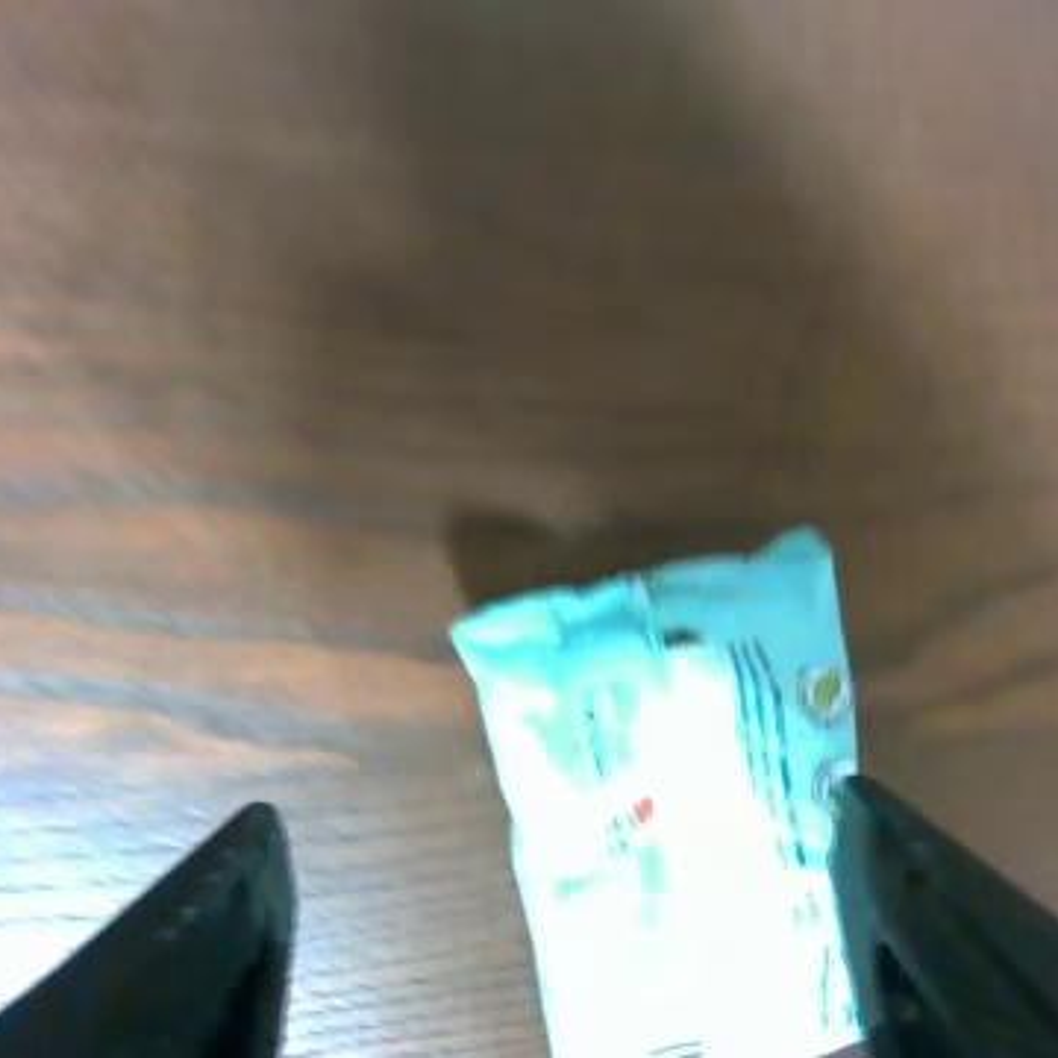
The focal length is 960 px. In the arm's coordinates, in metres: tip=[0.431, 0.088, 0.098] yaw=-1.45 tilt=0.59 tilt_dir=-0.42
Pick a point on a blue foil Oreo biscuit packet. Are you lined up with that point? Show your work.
Blue foil Oreo biscuit packet: pixel (659, 677)
Spot straight below the gripper: (370, 726)
Gap right in the picture: about 0.043 m
Gap up in the picture: about 0.014 m
Picture right, in the arm's axes = (cos(yaw), sin(yaw)) = (cos(-1.45), sin(-1.45)) = (0.121, -0.993)
Picture up, in the arm's axes = (-sin(yaw), cos(yaw)) = (0.993, 0.121)
Move = gap right * picture right + gap up * picture up = 0.043 * (0.121, -0.993) + 0.014 * (0.993, 0.121) = (0.019, -0.041) m
New position = tip + move = (0.431, 0.088) + (0.019, -0.041) = (0.450, 0.047) m
Distance to move = sqrt(0.019^2 + (-0.041)^2) = 0.045 m
Lined up (within 0.02 m)? 0.045 >= 0.02, so no
